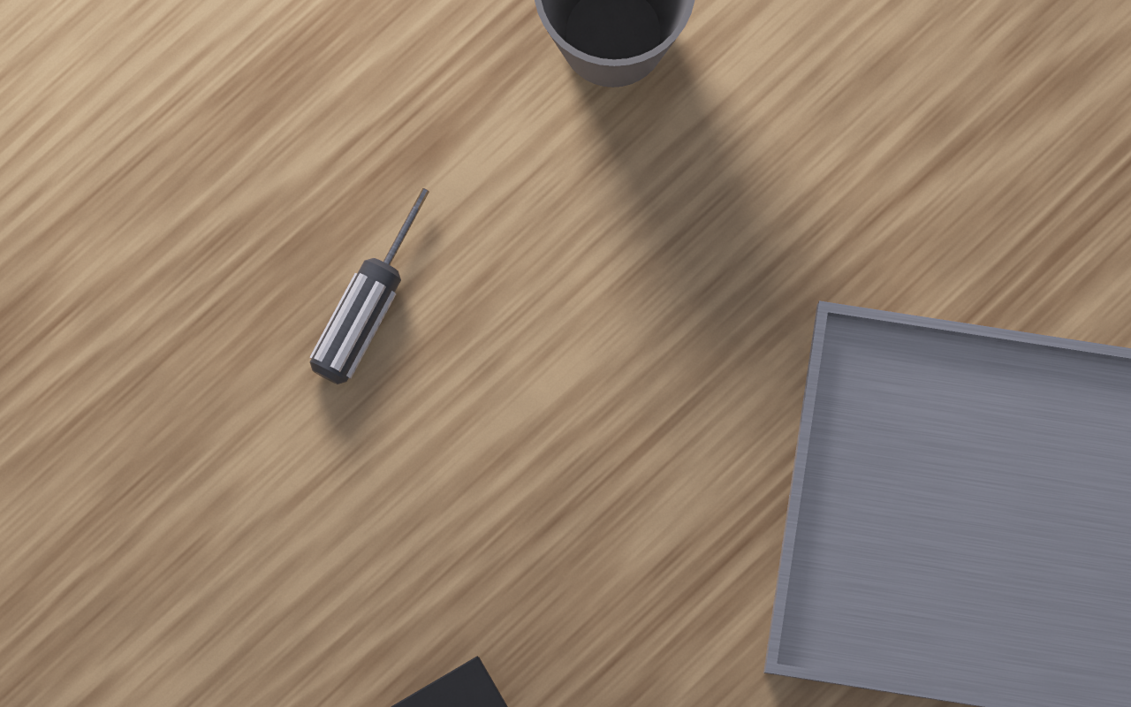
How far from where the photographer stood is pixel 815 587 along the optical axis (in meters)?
1.268

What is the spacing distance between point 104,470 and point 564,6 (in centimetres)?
30.8

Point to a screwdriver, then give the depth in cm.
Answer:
[360,311], 127.0 cm

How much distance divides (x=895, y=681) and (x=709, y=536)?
10.9cm

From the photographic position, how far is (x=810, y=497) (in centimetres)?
127.4

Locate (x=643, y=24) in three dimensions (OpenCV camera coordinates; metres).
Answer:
(0.037, -0.158, 1.306)

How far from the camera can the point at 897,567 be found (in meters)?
1.269

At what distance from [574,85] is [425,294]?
0.124 meters

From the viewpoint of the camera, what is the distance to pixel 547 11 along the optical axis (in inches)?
48.83

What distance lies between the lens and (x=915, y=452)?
127.6cm

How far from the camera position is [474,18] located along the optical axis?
1311 millimetres

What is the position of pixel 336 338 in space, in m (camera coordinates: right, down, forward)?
(-0.107, -0.007, 1.269)

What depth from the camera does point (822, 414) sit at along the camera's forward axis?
1279 mm

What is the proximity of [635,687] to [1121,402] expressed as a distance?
26.4cm

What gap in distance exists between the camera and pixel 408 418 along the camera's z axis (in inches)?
50.55
